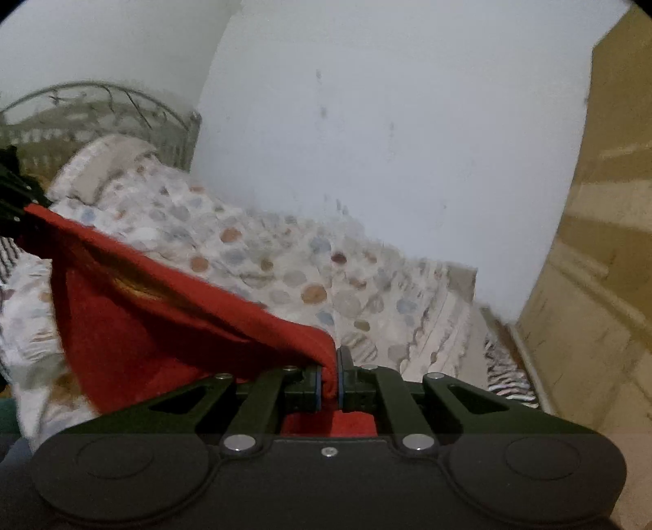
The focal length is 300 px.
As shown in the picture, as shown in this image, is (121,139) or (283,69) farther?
(283,69)

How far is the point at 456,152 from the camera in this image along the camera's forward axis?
134.0 centimetres

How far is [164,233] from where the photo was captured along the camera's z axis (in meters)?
0.74

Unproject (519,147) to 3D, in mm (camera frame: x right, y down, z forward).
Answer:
(954, -677, 1207)

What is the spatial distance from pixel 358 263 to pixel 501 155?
3.435 feet

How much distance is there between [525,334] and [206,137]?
2270mm

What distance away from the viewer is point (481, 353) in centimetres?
69.5

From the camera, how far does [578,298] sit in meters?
0.84

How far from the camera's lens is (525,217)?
50.56 inches

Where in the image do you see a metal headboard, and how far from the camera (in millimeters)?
(102, 105), 1091 millimeters

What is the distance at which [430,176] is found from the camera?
1418 millimetres

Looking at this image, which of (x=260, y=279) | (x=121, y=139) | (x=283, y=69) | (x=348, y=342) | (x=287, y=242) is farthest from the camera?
(x=283, y=69)

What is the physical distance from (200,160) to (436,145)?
1549 mm

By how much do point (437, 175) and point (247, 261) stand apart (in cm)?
109.9

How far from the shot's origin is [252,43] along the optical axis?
1.54 m

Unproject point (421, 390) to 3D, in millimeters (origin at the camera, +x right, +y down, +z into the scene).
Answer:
(28, 33, 86)

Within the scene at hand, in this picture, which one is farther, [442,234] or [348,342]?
[442,234]

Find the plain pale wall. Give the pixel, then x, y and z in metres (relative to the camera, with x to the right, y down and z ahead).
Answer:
(366, 143), at (0.194, -0.731, 1.489)

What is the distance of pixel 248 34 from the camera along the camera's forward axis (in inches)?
59.93
